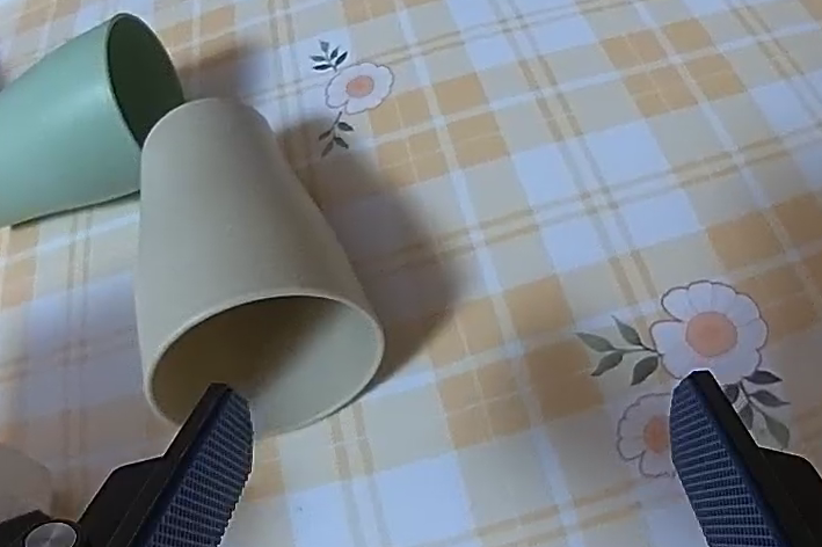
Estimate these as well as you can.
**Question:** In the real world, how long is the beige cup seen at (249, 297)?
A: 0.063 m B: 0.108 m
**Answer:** B: 0.108 m

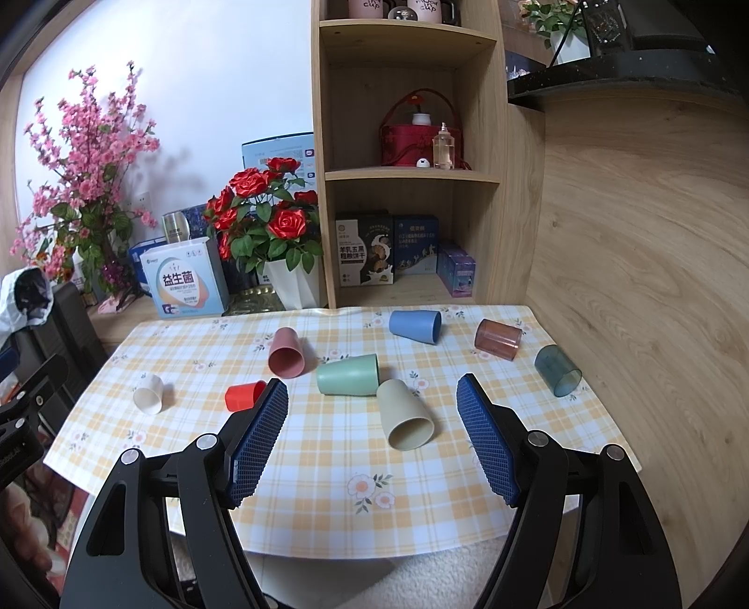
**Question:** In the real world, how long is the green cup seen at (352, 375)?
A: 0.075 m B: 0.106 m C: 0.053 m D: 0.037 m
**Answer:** B: 0.106 m

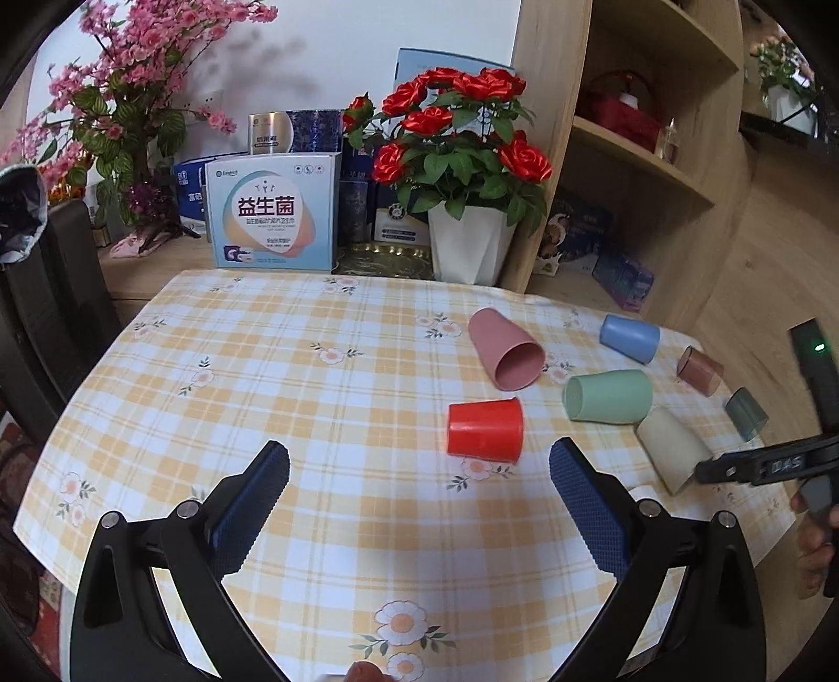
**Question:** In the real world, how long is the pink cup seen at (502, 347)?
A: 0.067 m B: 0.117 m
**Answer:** B: 0.117 m

